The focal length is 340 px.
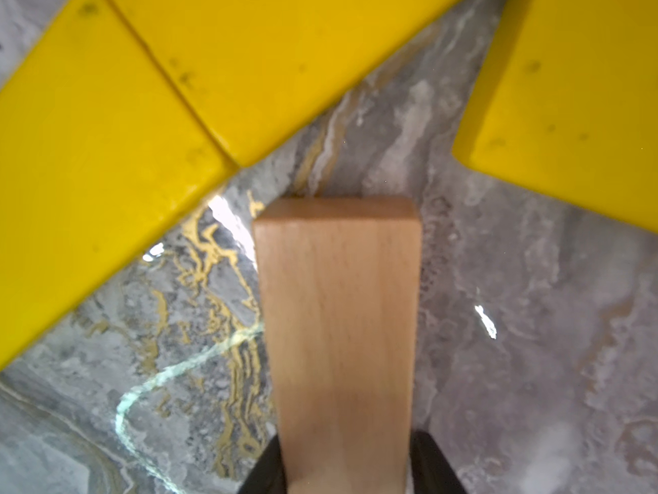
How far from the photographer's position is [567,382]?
0.080 metres

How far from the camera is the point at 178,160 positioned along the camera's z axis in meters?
0.056

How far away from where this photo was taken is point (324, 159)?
67 mm

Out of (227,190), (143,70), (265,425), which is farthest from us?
(265,425)

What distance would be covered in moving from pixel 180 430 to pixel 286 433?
44 mm

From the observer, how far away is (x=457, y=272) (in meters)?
0.073

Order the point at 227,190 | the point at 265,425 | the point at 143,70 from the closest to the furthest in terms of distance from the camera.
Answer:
the point at 143,70 < the point at 227,190 < the point at 265,425

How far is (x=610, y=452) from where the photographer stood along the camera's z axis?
8.6cm

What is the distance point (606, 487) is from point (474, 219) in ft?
0.288

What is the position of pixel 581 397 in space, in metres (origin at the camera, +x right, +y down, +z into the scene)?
(0.063, 0.035, 0.081)

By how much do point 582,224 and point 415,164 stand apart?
0.036 metres

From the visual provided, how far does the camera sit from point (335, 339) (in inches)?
2.54

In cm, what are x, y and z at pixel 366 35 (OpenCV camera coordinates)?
(0.5, -2.6, 4.6)

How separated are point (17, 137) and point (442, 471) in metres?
0.101

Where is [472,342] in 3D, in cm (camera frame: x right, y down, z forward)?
(3.4, 2.1, 7.9)

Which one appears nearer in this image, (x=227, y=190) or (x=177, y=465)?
(x=227, y=190)

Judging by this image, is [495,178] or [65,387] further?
[65,387]

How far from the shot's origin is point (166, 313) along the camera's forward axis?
8.6 centimetres

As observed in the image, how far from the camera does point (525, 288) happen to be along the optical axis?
2.86 inches

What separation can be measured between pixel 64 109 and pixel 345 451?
7.9 centimetres

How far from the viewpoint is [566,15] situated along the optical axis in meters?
0.043

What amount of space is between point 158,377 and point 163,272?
0.031 m
